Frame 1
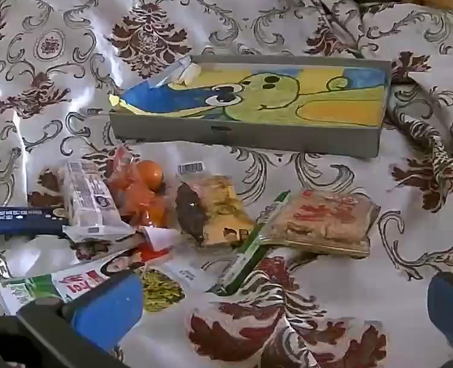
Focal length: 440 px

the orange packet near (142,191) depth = 44 cm.
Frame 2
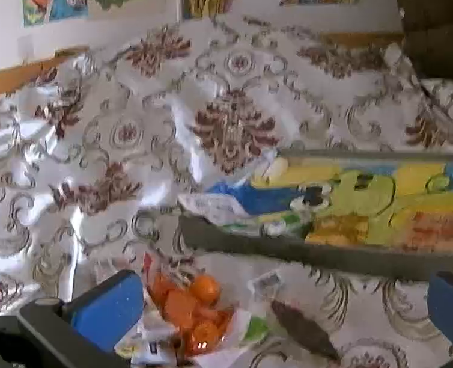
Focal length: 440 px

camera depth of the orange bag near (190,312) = 39 cm.
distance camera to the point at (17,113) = 87 cm.
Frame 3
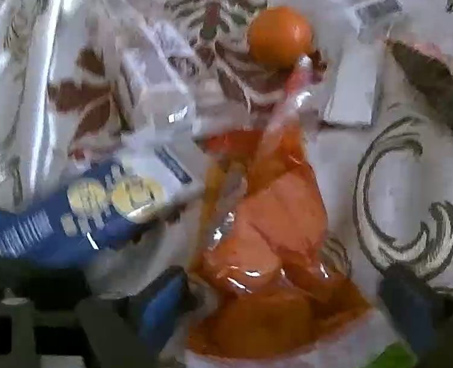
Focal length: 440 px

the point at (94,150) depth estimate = 21 cm.
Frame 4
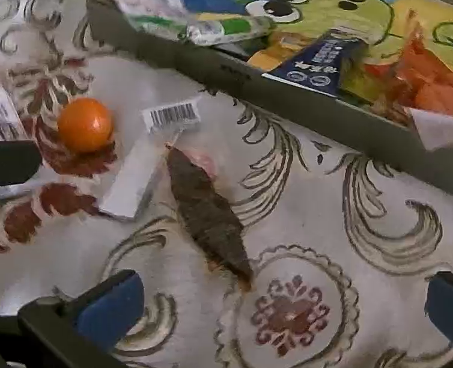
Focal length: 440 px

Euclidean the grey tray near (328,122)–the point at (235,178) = 7 cm.
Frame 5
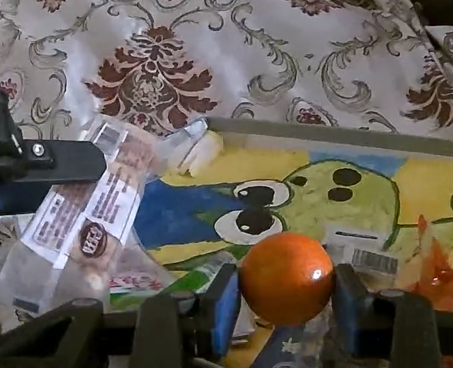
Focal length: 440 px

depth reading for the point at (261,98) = 51 cm.
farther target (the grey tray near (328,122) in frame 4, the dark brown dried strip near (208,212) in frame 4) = The grey tray.
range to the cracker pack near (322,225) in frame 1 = 36 cm.
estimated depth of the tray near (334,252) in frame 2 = 43 cm.
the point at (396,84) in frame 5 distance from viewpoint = 52 cm.
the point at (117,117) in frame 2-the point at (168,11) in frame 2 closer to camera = The point at (117,117) in frame 2.
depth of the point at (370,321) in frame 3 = 14 cm.
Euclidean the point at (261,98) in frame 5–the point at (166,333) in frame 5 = 46 cm.
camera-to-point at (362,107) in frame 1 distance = 60 cm.
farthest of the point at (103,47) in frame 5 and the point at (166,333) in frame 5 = The point at (103,47) in frame 5.
